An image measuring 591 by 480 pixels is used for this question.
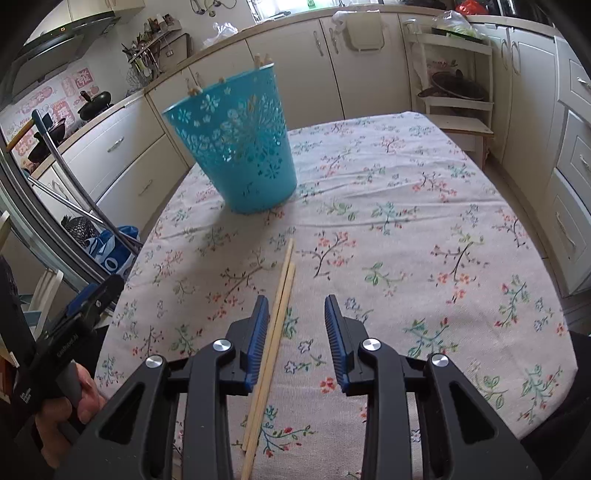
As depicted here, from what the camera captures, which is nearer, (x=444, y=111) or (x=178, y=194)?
(x=178, y=194)

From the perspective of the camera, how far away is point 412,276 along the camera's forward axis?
0.167m

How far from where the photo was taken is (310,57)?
2.651ft

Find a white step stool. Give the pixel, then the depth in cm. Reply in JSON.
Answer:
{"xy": [458, 125], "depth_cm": 62.3}

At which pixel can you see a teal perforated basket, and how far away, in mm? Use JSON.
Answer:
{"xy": [236, 148], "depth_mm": 204}

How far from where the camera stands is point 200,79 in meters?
0.931

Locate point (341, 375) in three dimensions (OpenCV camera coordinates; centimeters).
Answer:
(1.5, 4.3, 6.6)

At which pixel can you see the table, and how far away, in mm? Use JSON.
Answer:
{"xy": [406, 207], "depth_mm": 216}

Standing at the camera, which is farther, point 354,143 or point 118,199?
point 118,199

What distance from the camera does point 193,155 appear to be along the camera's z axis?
0.722 feet

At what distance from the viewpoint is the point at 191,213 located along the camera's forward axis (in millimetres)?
321

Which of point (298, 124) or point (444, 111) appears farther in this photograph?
point (298, 124)

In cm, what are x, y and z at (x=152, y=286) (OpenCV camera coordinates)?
(-18.1, 4.9, 24.1)

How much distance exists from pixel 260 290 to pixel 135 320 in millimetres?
167

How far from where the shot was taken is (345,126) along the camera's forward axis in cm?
37.5

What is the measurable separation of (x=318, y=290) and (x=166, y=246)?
0.232m

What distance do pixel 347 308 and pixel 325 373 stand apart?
5.3cm

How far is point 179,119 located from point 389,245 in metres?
0.234

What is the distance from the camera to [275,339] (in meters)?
0.166

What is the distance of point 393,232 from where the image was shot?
0.659 ft
